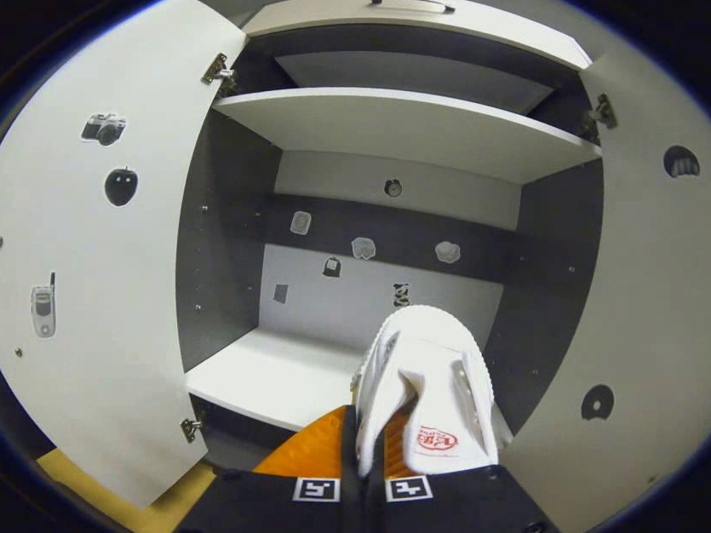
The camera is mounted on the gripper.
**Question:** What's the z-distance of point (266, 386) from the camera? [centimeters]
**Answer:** 35.6 cm

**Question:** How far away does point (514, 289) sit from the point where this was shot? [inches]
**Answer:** 16.8 in

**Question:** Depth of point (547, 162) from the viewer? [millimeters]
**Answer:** 290 mm

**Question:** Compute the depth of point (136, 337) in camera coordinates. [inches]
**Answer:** 8.7 in

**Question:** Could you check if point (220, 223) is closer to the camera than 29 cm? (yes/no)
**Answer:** no

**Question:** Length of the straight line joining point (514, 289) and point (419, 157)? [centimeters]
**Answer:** 32.1 cm

